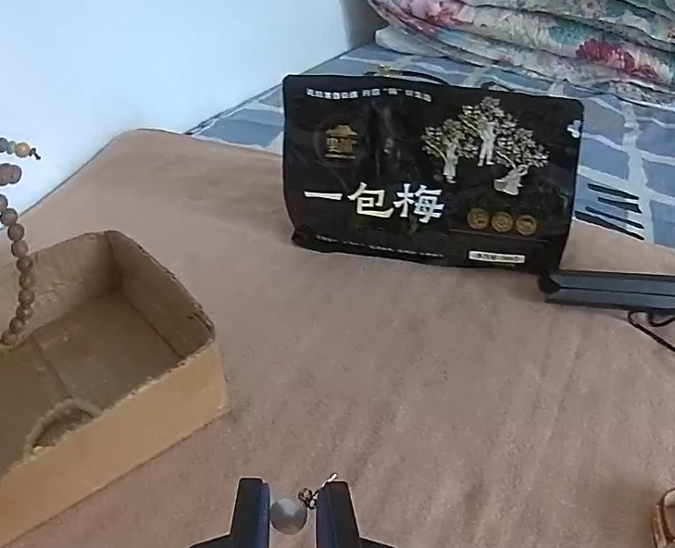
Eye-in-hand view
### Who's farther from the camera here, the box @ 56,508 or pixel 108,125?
pixel 108,125

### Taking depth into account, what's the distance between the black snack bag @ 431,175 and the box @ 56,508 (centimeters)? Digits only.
35.6

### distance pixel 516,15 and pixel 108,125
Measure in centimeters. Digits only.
77.4

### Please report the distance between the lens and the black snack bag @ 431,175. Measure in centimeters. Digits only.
44.5

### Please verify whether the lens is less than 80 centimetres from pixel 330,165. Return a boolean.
True

